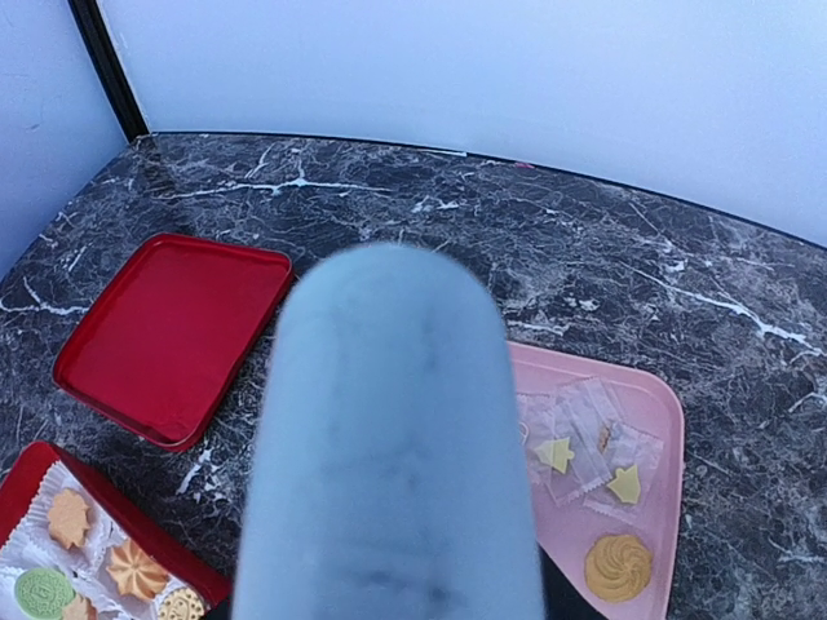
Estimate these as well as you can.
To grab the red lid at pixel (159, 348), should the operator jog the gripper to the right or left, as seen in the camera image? left
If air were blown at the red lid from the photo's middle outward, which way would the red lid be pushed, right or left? left
